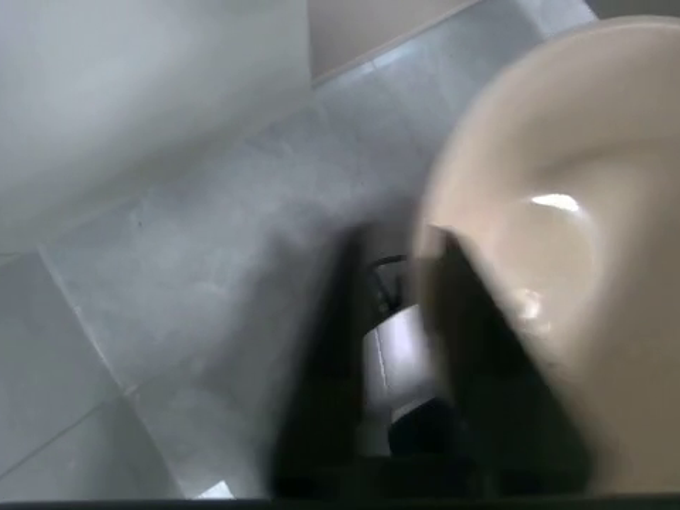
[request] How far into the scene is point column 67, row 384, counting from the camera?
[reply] Approximately 587 mm.
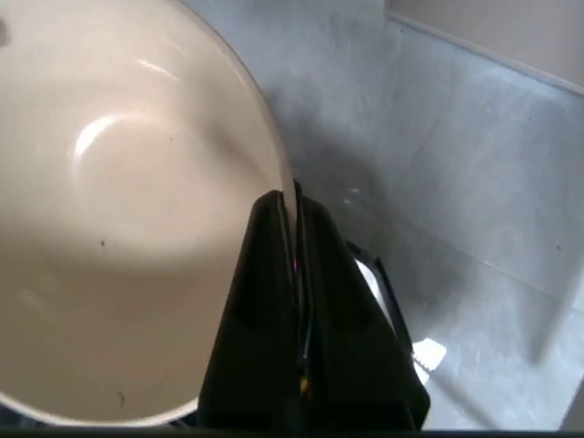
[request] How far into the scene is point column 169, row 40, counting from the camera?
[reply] Approximately 134 mm.
